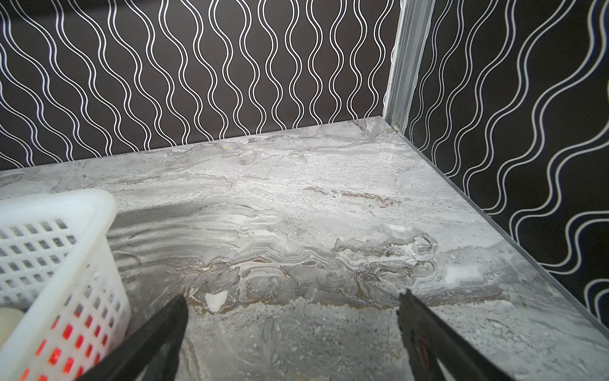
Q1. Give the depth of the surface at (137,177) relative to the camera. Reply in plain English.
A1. The camera is 35.7 centimetres from the surface at (137,177).

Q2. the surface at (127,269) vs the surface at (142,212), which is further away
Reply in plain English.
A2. Probably the surface at (142,212).

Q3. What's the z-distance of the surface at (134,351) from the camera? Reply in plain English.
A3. The surface at (134,351) sits about 6.3 centimetres away.

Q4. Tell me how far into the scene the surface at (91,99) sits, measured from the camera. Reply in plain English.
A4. The depth is 40.6 centimetres.

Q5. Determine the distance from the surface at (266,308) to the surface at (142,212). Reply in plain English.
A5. Close to 22.1 centimetres.

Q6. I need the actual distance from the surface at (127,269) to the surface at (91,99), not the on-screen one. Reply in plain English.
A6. The distance is about 36.2 centimetres.

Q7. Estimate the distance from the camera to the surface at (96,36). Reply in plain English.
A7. It's roughly 35.6 centimetres from the lens.

